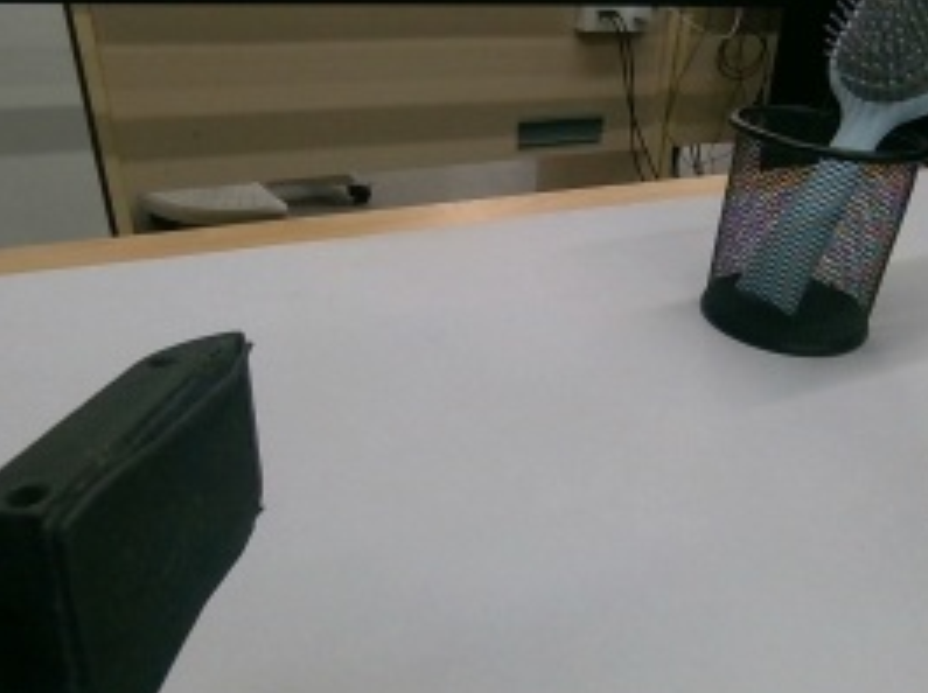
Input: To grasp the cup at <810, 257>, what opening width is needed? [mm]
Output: roughly 74 mm
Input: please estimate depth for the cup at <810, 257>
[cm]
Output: roughly 33.9 cm
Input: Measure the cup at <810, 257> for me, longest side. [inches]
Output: roughly 4.8 in
